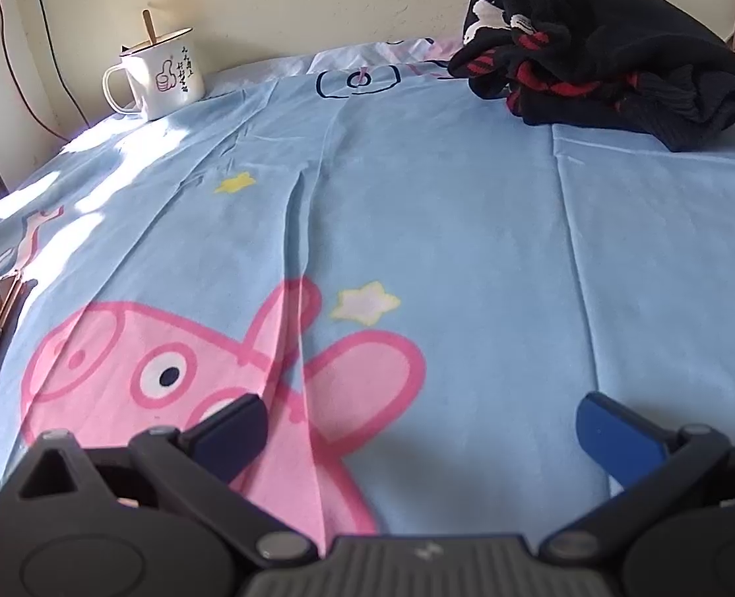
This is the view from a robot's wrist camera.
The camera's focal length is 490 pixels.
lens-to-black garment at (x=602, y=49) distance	25.7 cm
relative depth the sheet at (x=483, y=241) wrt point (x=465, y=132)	-8.5 cm
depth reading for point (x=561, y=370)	16.0 cm
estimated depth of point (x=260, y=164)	32.1 cm
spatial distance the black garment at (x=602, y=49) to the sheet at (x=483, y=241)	16.6 cm
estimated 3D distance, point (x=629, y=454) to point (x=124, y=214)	32.9 cm
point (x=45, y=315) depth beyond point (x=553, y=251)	4.2 cm
